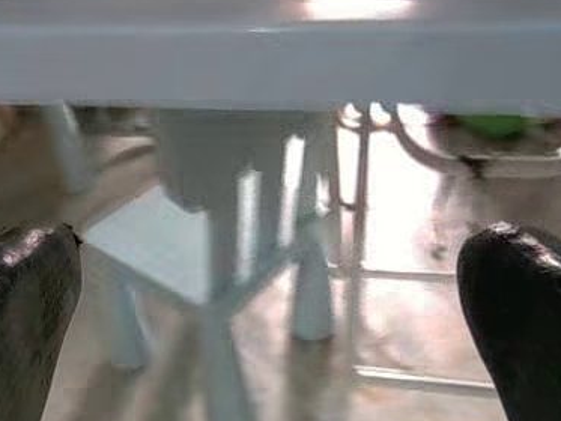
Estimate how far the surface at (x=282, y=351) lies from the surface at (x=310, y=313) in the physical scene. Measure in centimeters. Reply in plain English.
The distance from the surface at (x=310, y=313) to the surface at (x=282, y=351) is 11.2 centimeters.
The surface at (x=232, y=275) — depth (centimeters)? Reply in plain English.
Along the camera's viewing axis, the surface at (x=232, y=275) is 77.4 centimeters out.
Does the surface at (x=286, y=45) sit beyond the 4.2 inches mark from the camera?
Yes.
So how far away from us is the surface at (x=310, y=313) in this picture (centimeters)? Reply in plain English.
The camera sees the surface at (x=310, y=313) at a depth of 101.9 centimeters.
